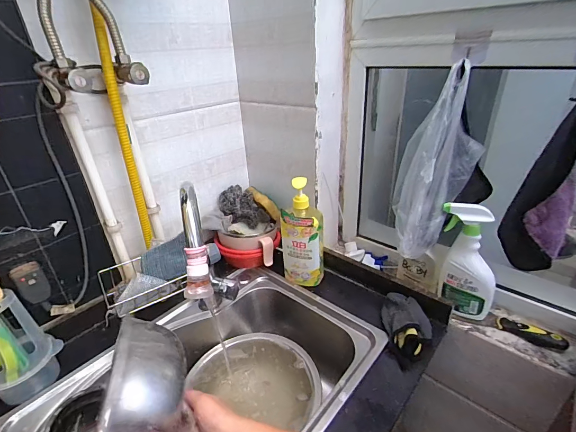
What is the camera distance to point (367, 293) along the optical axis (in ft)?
2.372

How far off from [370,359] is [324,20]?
653mm

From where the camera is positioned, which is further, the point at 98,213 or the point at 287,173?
the point at 287,173

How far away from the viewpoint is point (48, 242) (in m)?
0.595

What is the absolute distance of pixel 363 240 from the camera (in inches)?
34.17

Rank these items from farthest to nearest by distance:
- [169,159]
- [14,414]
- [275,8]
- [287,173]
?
1. [287,173]
2. [169,159]
3. [275,8]
4. [14,414]

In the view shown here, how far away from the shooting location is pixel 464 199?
61.4 cm

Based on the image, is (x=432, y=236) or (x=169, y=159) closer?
(x=432, y=236)

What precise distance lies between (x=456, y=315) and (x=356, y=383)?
0.280m

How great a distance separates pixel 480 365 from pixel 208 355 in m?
0.586

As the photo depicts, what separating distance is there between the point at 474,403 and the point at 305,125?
2.394 feet

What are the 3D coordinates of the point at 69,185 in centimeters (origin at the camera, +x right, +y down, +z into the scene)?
(-41.3, -5.7, 59.7)

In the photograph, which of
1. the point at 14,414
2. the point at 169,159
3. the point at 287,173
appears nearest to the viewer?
the point at 14,414

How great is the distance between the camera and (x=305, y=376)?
2.206ft

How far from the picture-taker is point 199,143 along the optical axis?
790mm

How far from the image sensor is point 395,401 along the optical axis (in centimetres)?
52.7

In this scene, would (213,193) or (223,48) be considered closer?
(223,48)

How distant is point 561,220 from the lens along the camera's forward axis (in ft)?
1.724

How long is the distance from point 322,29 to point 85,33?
0.436m

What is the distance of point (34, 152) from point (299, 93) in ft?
1.697

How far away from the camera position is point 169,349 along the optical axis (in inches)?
16.05

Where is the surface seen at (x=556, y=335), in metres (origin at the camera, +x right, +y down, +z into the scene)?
(0.500, 0.223, 0.589)

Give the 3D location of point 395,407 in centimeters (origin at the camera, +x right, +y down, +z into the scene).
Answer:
(17.6, 31.3, 51.7)
